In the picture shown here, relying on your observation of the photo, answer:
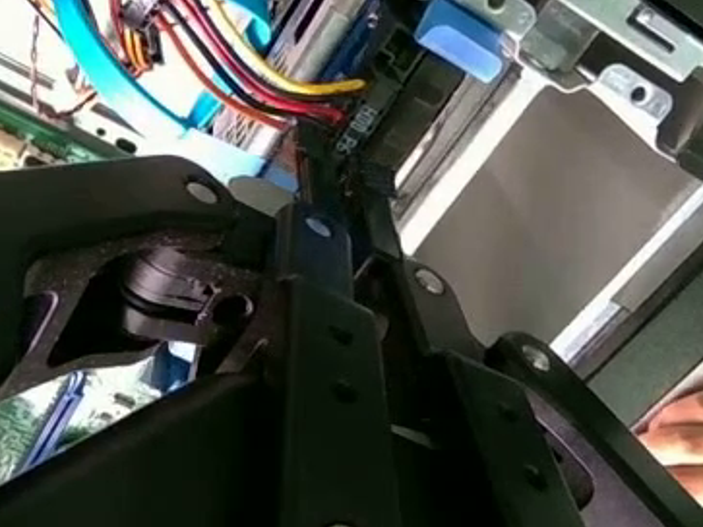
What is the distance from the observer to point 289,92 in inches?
5.96

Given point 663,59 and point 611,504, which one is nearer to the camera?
point 611,504

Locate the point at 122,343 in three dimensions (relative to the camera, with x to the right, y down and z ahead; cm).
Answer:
(-3.4, 1.2, 11.0)

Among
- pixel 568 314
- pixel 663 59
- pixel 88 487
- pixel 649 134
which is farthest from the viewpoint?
pixel 568 314

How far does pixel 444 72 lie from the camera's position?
0.503 feet

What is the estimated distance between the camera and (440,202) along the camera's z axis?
17.0 centimetres

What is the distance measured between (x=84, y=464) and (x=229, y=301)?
4.7cm

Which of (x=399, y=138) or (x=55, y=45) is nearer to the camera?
(x=399, y=138)

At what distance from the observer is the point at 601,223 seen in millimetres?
203

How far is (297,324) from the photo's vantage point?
9.2 centimetres

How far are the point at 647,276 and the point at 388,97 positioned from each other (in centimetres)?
6.7

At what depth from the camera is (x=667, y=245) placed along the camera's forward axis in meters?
0.17

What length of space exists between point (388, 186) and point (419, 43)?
2.8cm

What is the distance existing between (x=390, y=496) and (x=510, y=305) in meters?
0.17

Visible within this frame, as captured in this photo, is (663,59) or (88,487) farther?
(663,59)

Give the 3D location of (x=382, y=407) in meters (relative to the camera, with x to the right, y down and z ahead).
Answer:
(0.003, 0.016, 0.086)

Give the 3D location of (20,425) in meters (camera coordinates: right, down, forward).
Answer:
(-0.167, 0.082, 0.374)

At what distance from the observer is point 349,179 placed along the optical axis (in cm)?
15.2

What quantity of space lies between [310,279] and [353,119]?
60 millimetres

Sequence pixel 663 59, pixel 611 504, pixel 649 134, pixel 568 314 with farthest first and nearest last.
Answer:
pixel 568 314, pixel 649 134, pixel 663 59, pixel 611 504

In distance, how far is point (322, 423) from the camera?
0.259 feet

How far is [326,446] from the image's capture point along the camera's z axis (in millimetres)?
76

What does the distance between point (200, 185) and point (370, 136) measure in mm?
57
